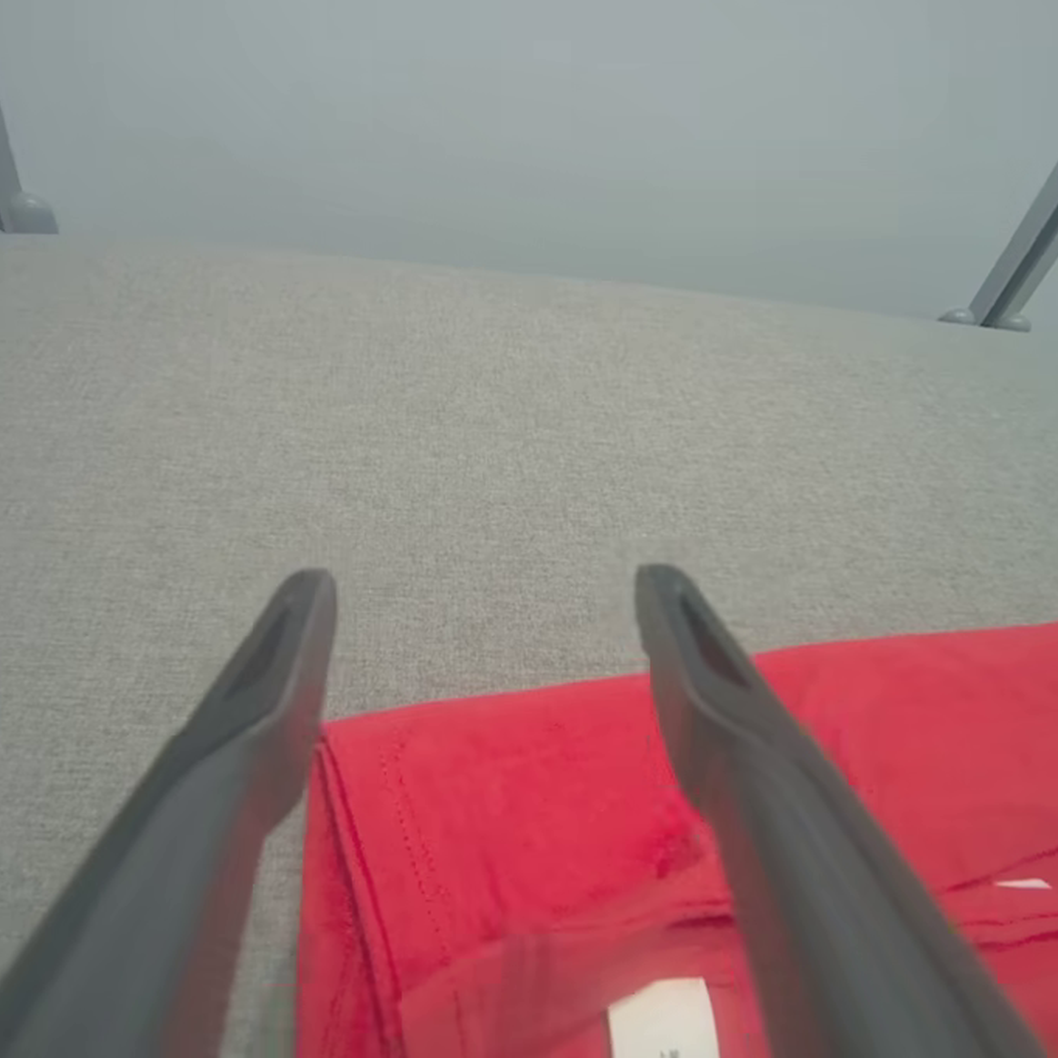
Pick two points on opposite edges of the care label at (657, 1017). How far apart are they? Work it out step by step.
True size ≈ 2.6 cm
Opposite edges: (607, 1017), (714, 1017)
Apparent size = 714 - 607 = 107 px
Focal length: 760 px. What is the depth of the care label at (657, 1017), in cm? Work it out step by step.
Depth = focal length * true size / apparent size = 760 * 2.6 / 107 = 18.5 cm
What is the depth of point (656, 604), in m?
0.10
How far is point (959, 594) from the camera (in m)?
0.29
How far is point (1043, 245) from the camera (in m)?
0.76
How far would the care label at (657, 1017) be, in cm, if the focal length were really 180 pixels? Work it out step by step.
Depth = focal length * true size / apparent size = 180 * 2.6 / 107 = 4.4 cm
